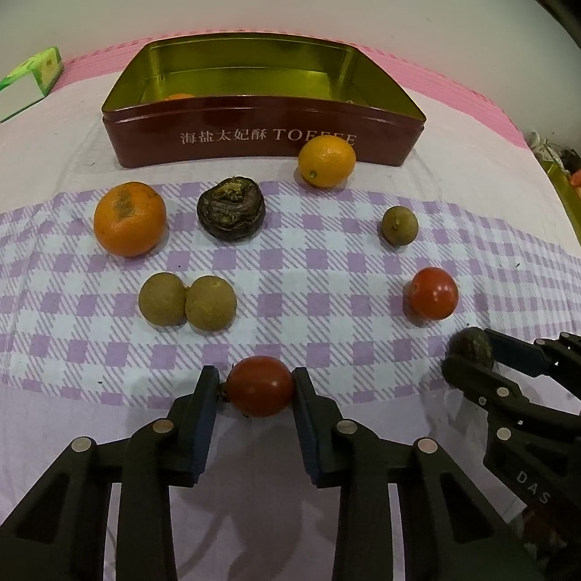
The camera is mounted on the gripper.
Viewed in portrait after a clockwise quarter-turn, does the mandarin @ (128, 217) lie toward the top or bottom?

Top

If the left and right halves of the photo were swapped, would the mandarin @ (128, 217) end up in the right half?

Yes

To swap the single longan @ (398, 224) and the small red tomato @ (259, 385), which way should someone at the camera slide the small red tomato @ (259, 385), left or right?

Right

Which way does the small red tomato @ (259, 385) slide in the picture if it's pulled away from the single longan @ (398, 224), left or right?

Left

